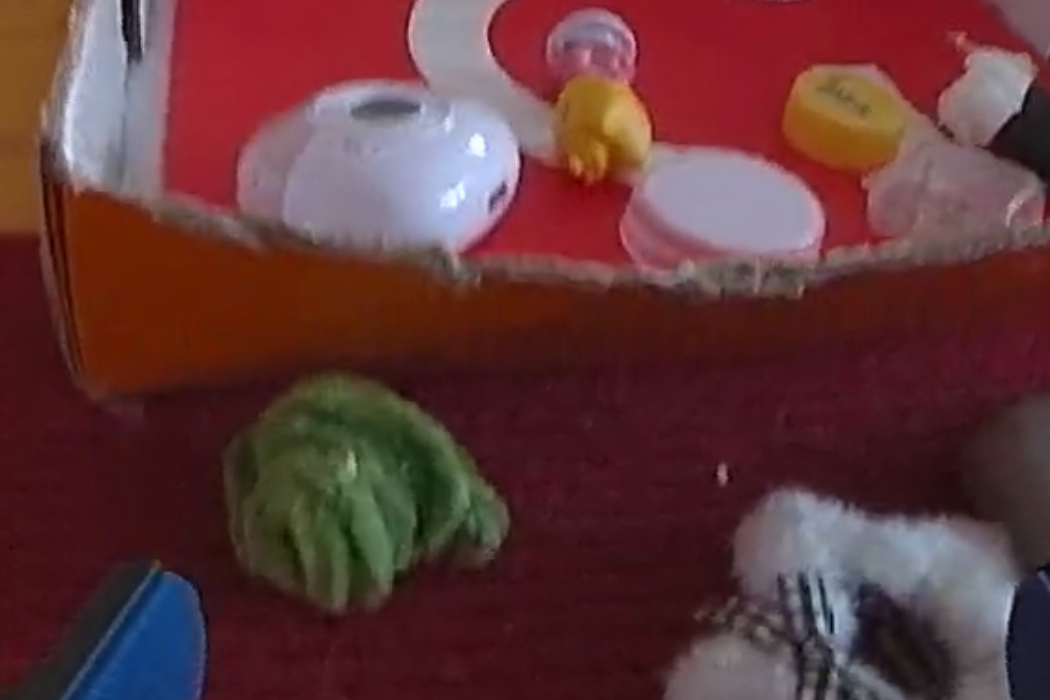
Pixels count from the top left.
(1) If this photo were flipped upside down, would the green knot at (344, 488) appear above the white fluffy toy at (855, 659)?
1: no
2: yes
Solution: 1
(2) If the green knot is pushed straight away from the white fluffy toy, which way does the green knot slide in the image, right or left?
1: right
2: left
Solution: 2
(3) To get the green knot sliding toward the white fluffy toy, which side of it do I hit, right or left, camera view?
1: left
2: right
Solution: 1
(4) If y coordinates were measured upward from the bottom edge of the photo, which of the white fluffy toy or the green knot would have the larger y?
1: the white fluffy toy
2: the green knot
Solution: 2
